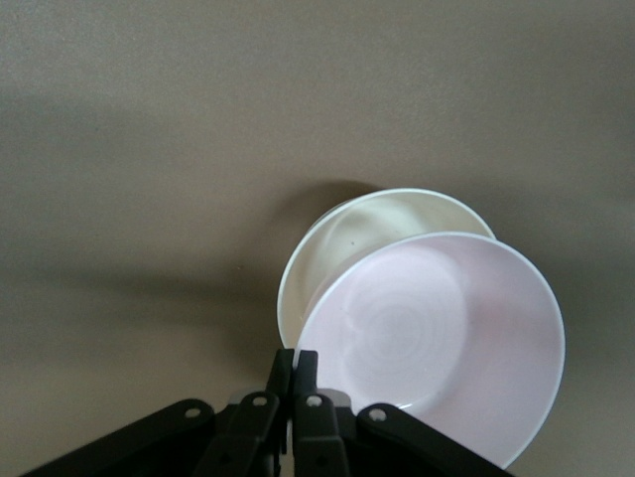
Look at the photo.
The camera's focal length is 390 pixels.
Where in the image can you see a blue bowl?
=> This photo doesn't show any blue bowl.
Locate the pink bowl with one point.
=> (x=438, y=333)
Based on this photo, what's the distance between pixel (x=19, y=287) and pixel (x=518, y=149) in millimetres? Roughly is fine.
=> 288 mm.
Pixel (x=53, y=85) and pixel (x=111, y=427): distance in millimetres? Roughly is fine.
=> 196 mm.
